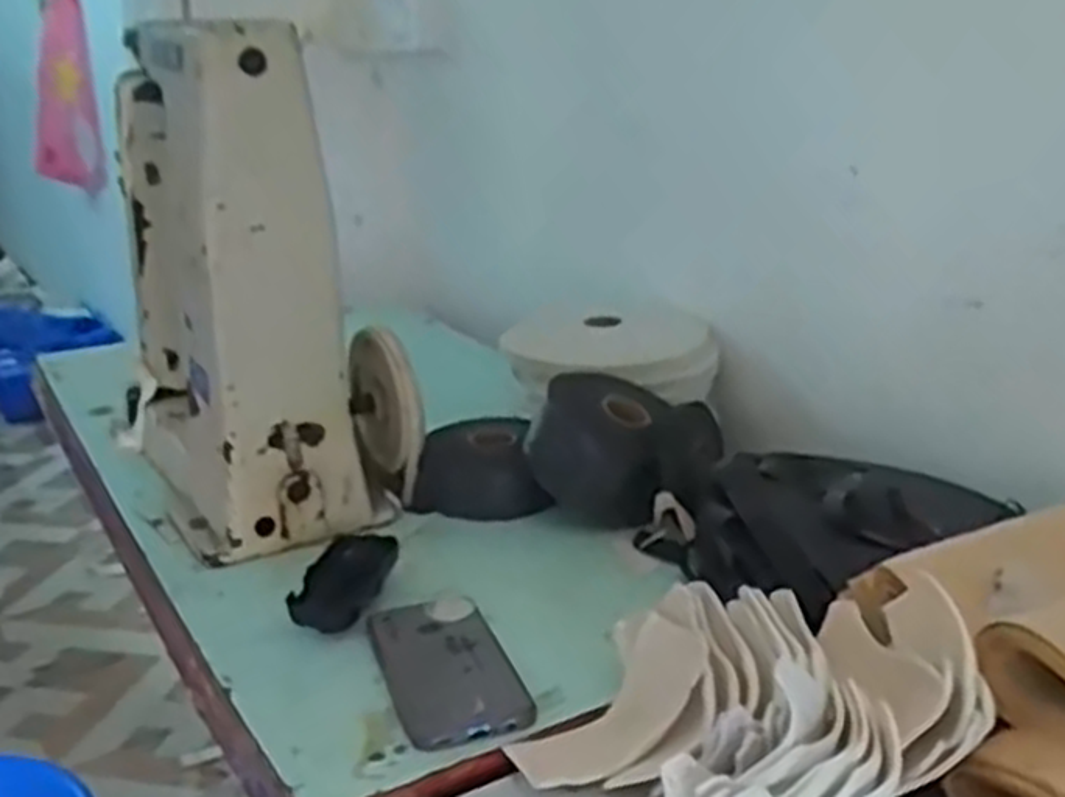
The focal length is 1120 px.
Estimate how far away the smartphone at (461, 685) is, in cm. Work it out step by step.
Edges: (423, 603), (472, 740)
Physical span across the line of sight ~ 9.2 cm
Span in pixels = sqrt((472 - 423)**2 + (740 - 603)**2) = 145 px
Distance = focal length * physical span / span in pixels = 1120 * 9.2 / 145 = 71.1 cm
